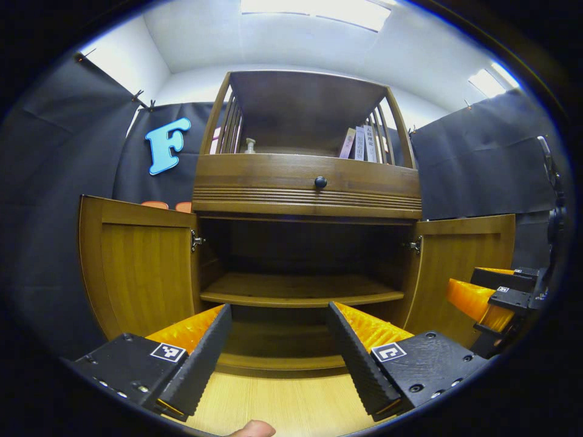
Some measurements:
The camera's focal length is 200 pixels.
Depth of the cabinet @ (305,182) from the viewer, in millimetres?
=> 365 millimetres.
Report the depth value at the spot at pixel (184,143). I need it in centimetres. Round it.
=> 75 centimetres.
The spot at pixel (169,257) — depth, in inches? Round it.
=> 11 inches.
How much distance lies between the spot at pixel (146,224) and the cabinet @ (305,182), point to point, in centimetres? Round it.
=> 29 centimetres.
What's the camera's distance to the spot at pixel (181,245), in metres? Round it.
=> 0.32 metres.
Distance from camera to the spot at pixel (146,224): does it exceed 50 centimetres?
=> No.
